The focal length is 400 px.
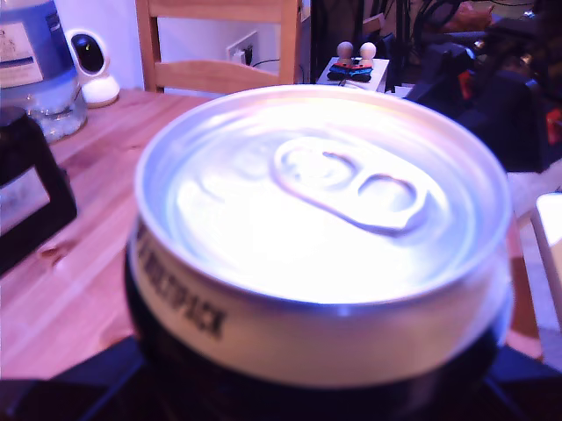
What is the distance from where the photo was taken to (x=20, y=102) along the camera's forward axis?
0.522 metres

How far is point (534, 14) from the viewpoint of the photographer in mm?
250

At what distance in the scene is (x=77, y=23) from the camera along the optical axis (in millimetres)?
711

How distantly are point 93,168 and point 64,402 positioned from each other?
50.5 cm

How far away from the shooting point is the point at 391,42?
2.498m

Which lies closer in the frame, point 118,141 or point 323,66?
point 118,141

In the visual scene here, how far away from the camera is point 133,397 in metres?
0.084

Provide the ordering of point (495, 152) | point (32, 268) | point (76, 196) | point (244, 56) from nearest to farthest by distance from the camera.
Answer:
point (495, 152), point (32, 268), point (76, 196), point (244, 56)

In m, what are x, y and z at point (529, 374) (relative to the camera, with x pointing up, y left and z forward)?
(-0.031, -0.047, 0.078)

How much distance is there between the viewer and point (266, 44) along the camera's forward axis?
59.04 inches

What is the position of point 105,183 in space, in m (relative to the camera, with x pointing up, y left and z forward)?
(0.038, 0.219, 0.482)

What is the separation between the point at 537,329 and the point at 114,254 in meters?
0.367

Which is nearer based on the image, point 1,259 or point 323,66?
point 1,259

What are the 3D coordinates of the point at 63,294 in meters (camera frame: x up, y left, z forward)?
(-0.068, 0.191, 0.343)

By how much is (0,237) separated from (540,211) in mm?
518

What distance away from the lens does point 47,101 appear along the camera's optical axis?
0.543 meters

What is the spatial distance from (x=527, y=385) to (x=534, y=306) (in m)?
0.309

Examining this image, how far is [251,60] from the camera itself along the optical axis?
1.443 meters

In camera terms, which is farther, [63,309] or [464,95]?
[63,309]

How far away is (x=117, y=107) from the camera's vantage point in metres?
0.674

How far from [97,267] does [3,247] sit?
0.081 m

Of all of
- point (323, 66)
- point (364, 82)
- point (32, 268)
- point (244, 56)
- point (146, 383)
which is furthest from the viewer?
point (323, 66)

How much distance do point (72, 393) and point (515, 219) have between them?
1.449 ft
